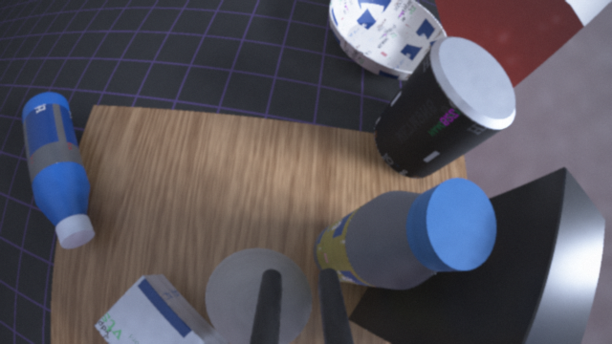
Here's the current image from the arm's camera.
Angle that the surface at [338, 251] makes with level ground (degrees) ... 90 deg
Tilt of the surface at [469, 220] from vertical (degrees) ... 90 deg
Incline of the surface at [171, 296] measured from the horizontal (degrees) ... 90 deg
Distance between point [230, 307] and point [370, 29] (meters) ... 0.310 m
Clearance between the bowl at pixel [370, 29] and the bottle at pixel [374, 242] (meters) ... 0.133 m
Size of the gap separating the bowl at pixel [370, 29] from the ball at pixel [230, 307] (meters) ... 0.176 m
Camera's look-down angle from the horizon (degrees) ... 69 deg
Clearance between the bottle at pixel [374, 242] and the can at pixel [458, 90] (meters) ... 0.061 m
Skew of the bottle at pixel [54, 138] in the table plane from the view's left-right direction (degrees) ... 55 deg
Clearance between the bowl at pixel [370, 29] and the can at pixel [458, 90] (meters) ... 0.014 m
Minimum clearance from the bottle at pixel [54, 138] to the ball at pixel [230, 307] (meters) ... 0.100 m
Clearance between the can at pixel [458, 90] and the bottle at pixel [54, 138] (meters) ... 0.241 m
